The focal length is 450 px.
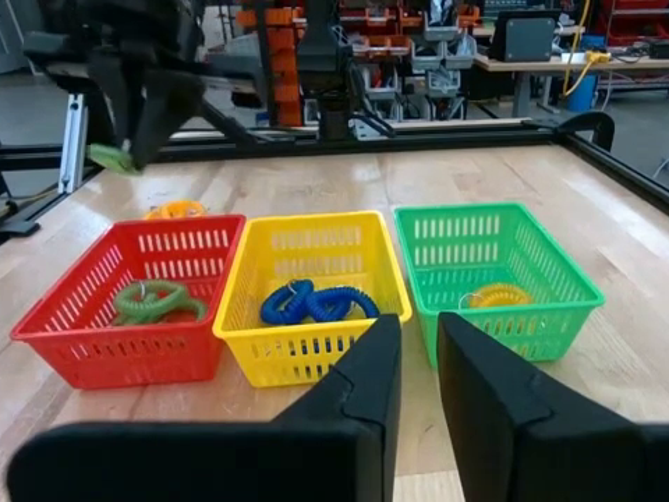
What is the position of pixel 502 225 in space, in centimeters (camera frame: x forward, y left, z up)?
(37.3, -14.3, 2.2)

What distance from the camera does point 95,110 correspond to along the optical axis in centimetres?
67.1

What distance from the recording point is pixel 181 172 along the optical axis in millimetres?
668

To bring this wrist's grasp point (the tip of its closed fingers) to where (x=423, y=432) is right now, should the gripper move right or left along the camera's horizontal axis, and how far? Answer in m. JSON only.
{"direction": "right", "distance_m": 0.030}

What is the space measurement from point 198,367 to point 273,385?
0.156 feet

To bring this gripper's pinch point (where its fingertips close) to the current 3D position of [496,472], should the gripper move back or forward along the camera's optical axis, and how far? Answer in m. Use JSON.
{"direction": "back", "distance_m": 0.043}

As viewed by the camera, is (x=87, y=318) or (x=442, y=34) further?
(x=442, y=34)

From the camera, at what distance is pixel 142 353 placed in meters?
0.273

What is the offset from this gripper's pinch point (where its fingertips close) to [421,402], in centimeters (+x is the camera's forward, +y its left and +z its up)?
(16.0, -3.3, -7.1)

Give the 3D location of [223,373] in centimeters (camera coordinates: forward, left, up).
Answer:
(30.0, 7.1, -7.9)

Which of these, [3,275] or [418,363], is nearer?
[418,363]

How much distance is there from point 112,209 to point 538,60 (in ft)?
7.019

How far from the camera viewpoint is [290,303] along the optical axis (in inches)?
12.82

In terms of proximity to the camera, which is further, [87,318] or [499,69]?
[499,69]

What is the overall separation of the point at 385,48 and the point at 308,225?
1.924 m

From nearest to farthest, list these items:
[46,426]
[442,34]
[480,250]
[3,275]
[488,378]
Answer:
[488,378], [46,426], [480,250], [3,275], [442,34]

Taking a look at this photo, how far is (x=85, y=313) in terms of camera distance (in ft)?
1.064

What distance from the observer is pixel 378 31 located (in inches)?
82.86

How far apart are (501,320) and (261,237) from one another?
0.664 ft

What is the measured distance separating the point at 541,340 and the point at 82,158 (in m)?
0.635

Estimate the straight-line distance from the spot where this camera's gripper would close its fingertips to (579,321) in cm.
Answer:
19.2

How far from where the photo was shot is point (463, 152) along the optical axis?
0.677 meters

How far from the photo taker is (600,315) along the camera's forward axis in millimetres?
320

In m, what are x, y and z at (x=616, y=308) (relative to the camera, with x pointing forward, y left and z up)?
(0.325, -0.215, -0.044)

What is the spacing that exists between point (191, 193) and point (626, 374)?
0.512 metres

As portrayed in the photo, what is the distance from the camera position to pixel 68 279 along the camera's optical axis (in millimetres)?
316

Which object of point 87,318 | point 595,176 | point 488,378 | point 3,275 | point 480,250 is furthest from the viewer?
point 595,176
